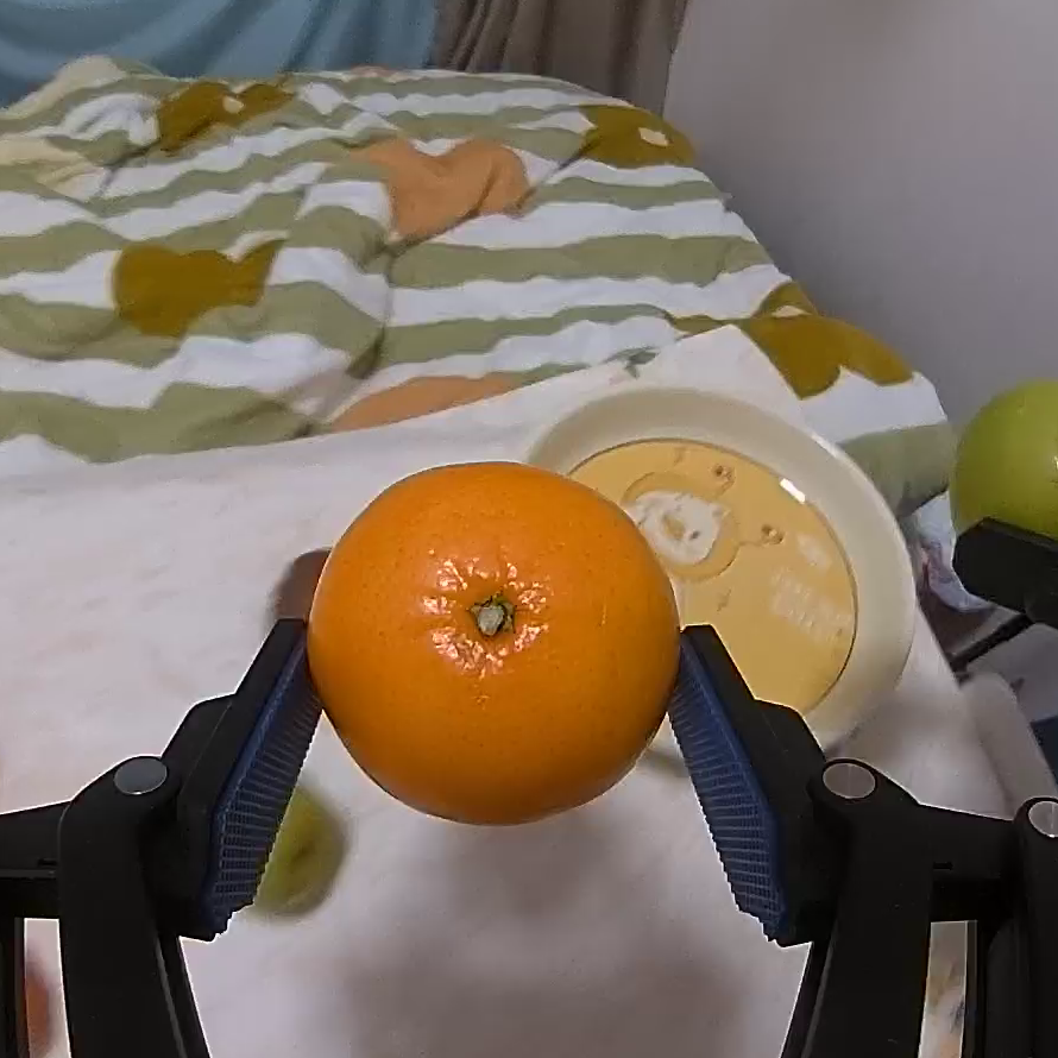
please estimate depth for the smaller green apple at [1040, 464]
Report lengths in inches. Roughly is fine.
5 inches.
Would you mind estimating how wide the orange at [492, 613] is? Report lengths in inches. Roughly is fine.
2 inches.
